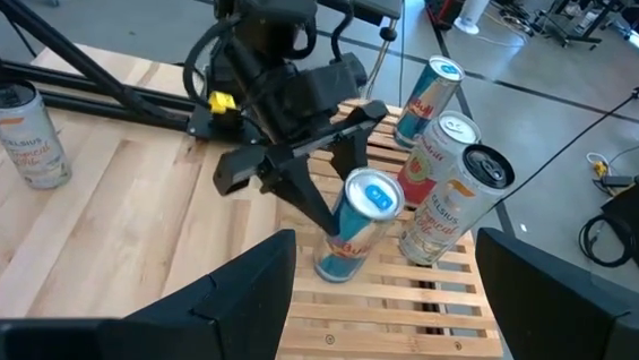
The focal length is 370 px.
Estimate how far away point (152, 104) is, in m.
0.643
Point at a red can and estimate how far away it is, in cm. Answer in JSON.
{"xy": [452, 133], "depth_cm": 42.6}
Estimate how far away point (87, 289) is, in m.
0.467
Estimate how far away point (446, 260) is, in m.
0.462
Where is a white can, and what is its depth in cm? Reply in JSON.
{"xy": [465, 195], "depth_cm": 34.1}
